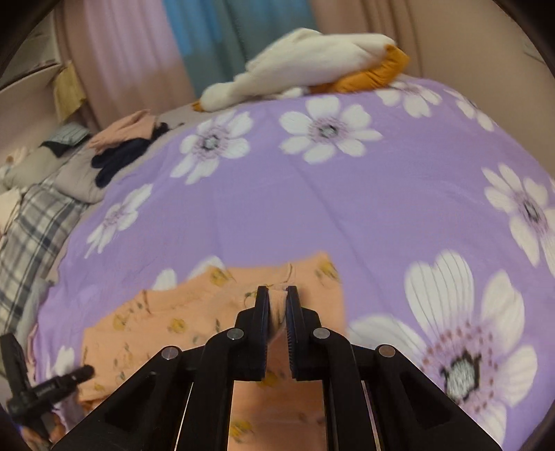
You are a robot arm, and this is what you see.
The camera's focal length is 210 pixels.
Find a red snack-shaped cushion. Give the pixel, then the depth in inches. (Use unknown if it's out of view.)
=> unknown
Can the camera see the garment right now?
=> yes
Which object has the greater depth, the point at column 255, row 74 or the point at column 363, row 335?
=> the point at column 255, row 74
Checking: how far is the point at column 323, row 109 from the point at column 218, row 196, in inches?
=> about 13.8 inches
